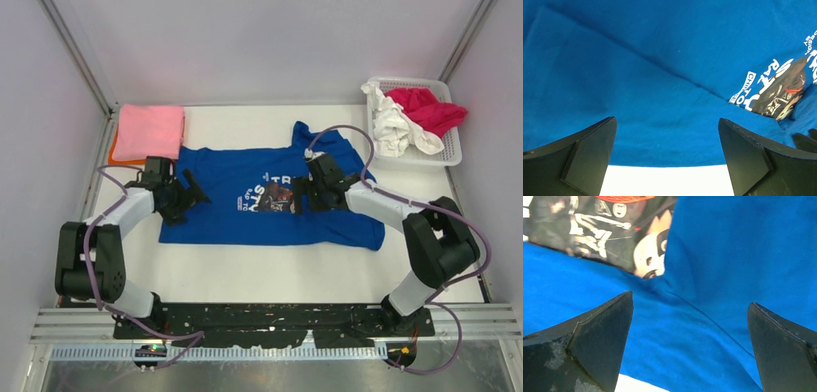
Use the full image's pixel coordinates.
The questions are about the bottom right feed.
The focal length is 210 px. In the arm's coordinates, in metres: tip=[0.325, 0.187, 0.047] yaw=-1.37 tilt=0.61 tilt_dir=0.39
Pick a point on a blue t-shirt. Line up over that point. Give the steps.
Blue t-shirt: at (775, 243)
Where the gripper would land: (693, 292)
Offset right in the image: about 0.064 m
Offset up in the image: about 0.043 m
Image right, in the arm's axes = (cos(yaw), sin(yaw)) = (cos(-1.37), sin(-1.37)) = (0.199, -0.980)
Image up, in the arm's axes = (-sin(yaw), cos(yaw)) = (0.980, 0.199)
Move = offset right * image right + offset up * image up = 0.064 * (0.199, -0.980) + 0.043 * (0.980, 0.199) = (0.055, -0.054) m
Target = tip + move = (0.325, 0.187) + (0.055, -0.054) = (0.380, 0.133) m
Distance to move = sqrt(0.055^2 + (-0.054)^2) = 0.077 m
Already lined up (within 0.02 m)? 0.077 >= 0.02, so no
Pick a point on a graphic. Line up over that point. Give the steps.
Graphic: at (597, 214)
Where the gripper would land: (693, 292)
Offset right in the image: about -0.078 m
Offset up in the image: about 0.064 m
Image right, in the arm's axes = (cos(yaw), sin(yaw)) = (cos(-1.37), sin(-1.37)) = (0.199, -0.980)
Image up, in the arm's axes = (-sin(yaw), cos(yaw)) = (0.980, 0.199)
Move = offset right * image right + offset up * image up = -0.078 * (0.199, -0.980) + 0.064 * (0.980, 0.199) = (0.047, 0.089) m
Target = tip + move = (0.325, 0.187) + (0.047, 0.089) = (0.372, 0.276) m
Distance to move = sqrt(0.047^2 + 0.089^2) = 0.101 m
Already lined up (within 0.02 m)? 0.101 >= 0.02, so no
